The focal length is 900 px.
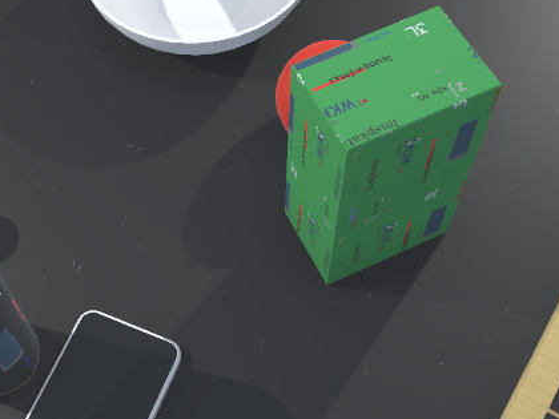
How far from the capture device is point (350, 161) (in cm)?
46.8

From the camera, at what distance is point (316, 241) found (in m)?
0.580

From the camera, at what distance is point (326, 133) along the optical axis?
1.556 ft

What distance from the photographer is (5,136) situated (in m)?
0.653

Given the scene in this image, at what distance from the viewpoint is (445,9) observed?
0.714m

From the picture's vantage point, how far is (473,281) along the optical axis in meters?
0.604

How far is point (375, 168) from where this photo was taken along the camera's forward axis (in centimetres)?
48.8

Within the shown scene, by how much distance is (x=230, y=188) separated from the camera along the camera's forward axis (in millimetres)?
634

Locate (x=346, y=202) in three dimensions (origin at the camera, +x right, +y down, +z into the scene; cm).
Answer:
(3.7, -0.4, 50.7)

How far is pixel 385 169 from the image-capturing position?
19.47 inches
